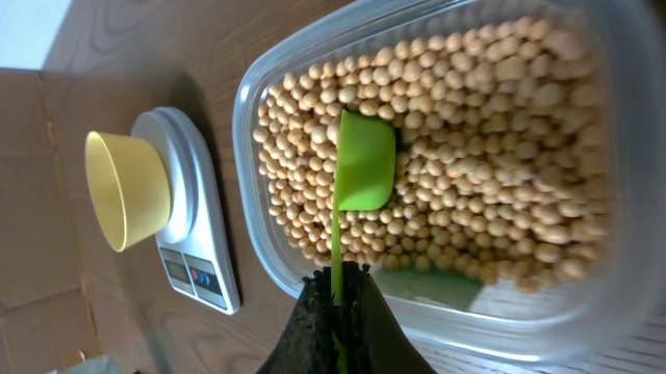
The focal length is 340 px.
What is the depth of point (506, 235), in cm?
12.5
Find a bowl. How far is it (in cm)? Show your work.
Location: (127, 187)
Edges: (113, 134), (144, 238)
Apparent size = √((144 - 113)² + (238 - 134)²) = 109 px
True size ≈ 10.1 cm
Depth = focal length × true size / apparent size = 340 × 10.1 / 109 = 31.5 cm
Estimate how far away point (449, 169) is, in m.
0.13
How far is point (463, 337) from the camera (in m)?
0.11
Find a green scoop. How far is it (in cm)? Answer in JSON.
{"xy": [363, 162], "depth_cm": 13.2}
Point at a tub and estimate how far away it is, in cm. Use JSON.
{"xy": [273, 256], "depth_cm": 17.3}
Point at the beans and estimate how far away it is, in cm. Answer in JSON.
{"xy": [489, 156], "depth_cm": 12.3}
